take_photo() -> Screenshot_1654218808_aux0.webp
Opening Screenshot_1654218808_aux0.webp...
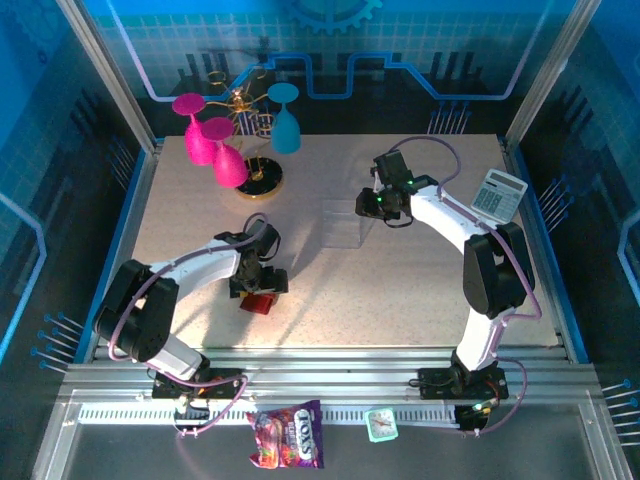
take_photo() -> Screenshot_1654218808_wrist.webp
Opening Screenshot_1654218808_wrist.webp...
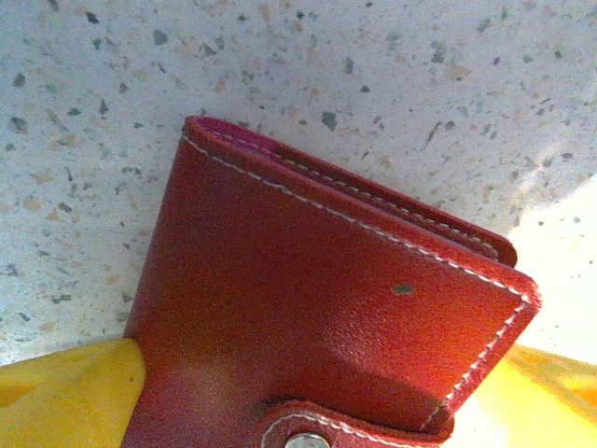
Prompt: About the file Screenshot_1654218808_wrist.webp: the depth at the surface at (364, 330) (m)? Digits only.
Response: 0.07

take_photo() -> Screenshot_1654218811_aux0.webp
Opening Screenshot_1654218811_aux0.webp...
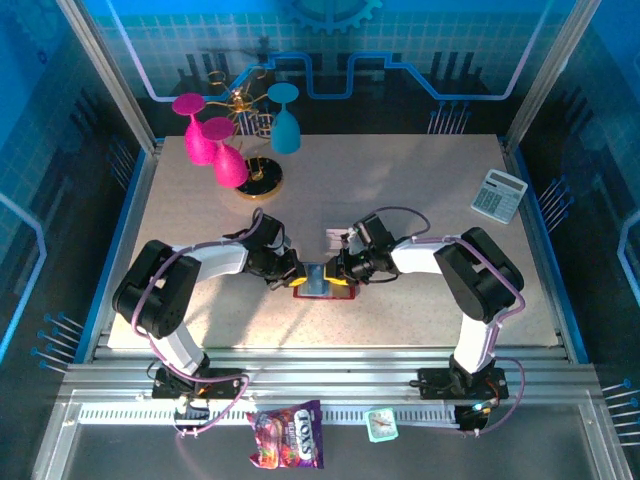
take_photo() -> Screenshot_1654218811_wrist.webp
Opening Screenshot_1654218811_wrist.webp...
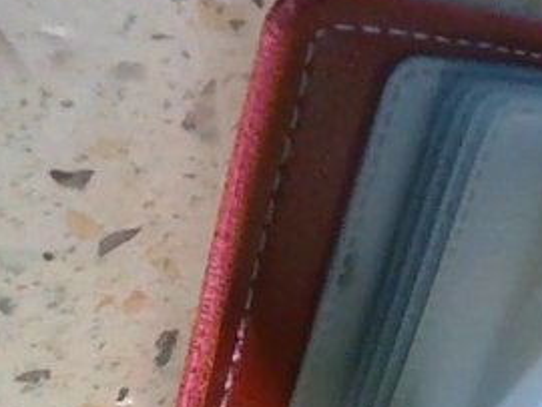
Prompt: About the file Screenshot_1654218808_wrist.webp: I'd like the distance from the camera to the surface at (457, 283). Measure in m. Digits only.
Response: 0.06

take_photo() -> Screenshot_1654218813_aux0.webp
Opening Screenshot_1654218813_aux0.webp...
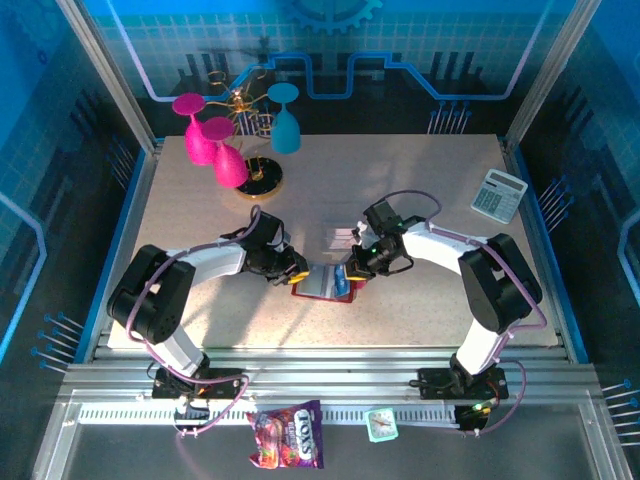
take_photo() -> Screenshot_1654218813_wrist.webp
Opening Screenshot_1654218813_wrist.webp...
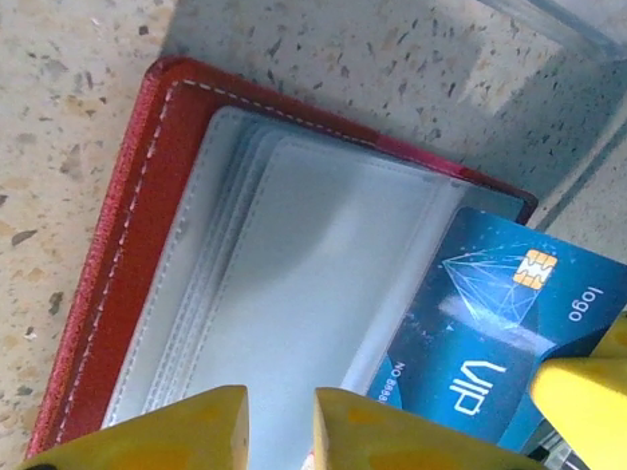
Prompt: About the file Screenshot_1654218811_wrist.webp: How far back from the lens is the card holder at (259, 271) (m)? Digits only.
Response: 0.07

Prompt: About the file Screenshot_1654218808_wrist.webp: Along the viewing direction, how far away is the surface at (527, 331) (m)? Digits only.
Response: 0.11

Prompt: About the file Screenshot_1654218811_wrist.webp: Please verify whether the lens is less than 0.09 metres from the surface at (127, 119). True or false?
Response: true

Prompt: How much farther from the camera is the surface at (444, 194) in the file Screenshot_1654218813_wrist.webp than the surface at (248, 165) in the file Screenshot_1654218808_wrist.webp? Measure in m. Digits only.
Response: 0.08

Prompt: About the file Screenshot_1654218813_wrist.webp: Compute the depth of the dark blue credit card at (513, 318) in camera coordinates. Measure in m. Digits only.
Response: 0.16

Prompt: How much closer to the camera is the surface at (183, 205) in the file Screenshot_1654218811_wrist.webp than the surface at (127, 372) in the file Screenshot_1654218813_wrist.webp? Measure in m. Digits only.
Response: 0.02

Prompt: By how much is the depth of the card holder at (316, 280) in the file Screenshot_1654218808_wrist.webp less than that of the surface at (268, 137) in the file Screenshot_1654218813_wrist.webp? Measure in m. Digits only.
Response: 0.02

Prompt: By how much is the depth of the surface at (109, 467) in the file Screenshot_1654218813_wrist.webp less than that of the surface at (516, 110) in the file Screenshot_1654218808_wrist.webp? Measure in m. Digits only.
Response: 0.02

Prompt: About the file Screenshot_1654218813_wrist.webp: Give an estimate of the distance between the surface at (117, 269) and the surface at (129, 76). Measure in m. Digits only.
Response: 0.03

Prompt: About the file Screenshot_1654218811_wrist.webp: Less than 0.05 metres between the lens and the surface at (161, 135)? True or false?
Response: false

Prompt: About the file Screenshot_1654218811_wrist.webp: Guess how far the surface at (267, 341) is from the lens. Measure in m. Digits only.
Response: 0.08

